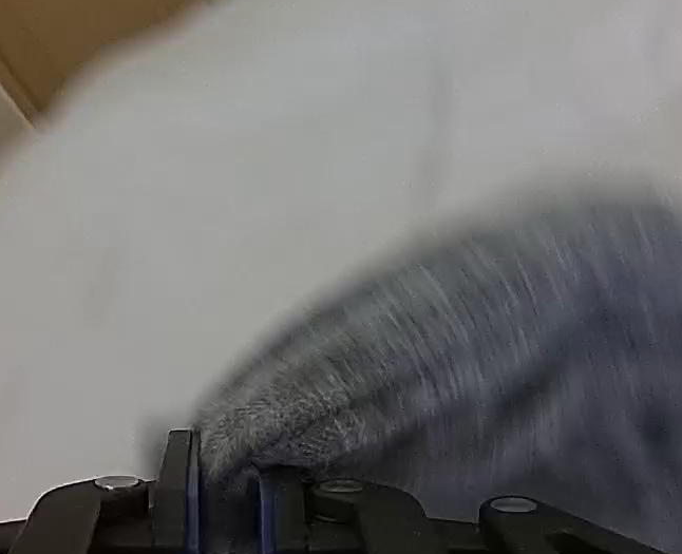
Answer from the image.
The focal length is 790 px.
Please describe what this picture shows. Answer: A black gripper holds a piece of dark grey fabric, blurred by motion, in front of a plain whitish surface, with a brownish area in the upper left corner.
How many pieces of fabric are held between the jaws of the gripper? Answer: One piece of fabric is held between the jaws.
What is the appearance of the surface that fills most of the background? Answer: It is a plain, pale, whitish surface.
Pick the farther one: the surface at (x=144, y=190) or the surface at (x=611, y=111). Answer: The surface at (x=144, y=190).
Would you say the point at (x=342, y=102) lies more than 45 in from where the camera is? Write 1 for yes and 0 for no. Answer: 0
